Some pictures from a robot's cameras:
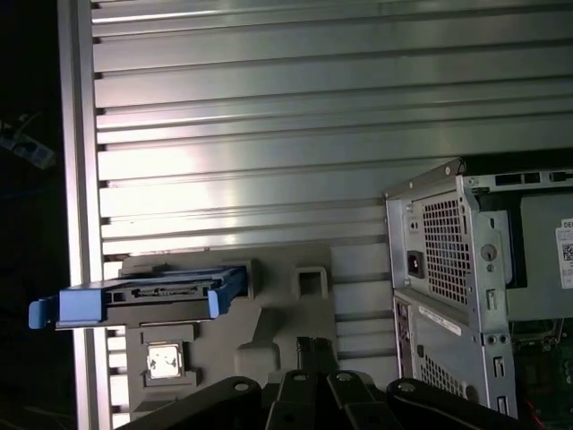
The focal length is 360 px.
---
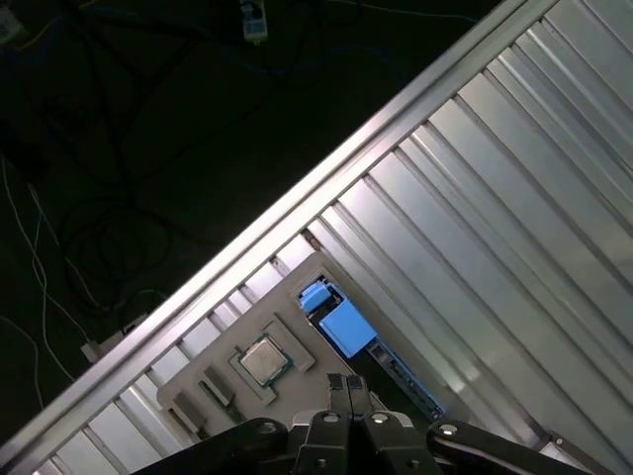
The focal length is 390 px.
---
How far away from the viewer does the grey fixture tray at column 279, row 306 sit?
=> Its depth is about 36.7 centimetres.
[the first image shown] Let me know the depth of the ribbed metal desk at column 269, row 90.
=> I'd say 38.3 centimetres.
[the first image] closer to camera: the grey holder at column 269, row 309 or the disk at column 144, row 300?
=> I'd say the disk.
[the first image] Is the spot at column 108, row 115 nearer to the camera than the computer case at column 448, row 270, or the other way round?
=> The computer case at column 448, row 270, by the look of it.
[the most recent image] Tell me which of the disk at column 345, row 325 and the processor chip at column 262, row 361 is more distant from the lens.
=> The processor chip sits farther back.
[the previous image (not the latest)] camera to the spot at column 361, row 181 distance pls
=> The depth is 37.8 centimetres.
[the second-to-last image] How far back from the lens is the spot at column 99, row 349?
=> Approximately 37.2 centimetres.
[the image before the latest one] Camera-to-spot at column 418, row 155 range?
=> Its depth is about 37.9 centimetres.
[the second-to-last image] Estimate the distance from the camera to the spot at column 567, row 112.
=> That's 38.1 centimetres.
